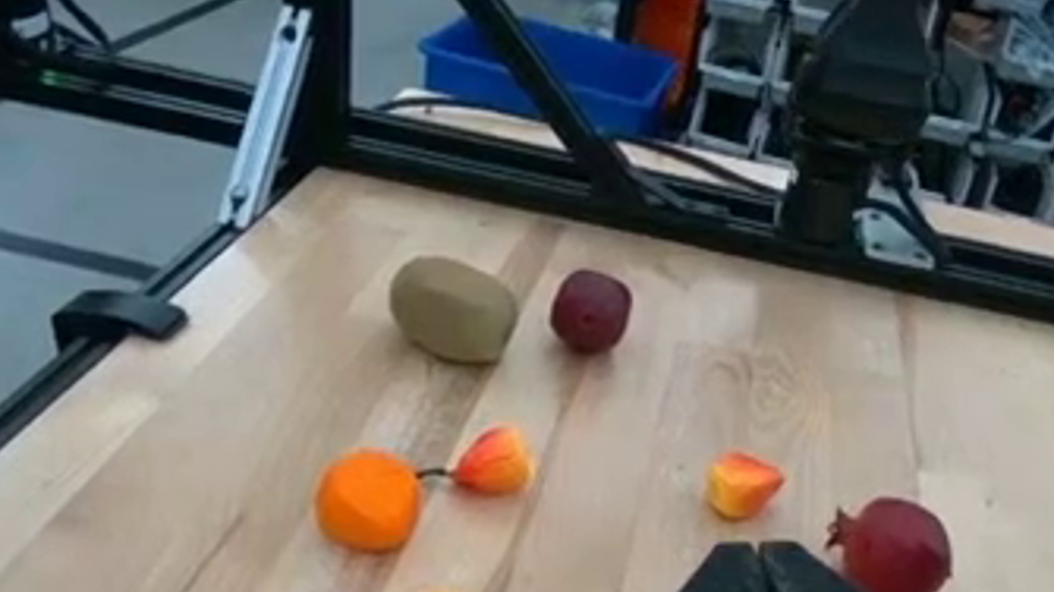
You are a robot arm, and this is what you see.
Comparing how far the brown-green oval fruit at pixel x=448, y=297 and the red fruit at pixel x=895, y=540 are from the camera, the nearer is the red fruit.
The physical width of the brown-green oval fruit at pixel x=448, y=297 comes out to 0.07 m.
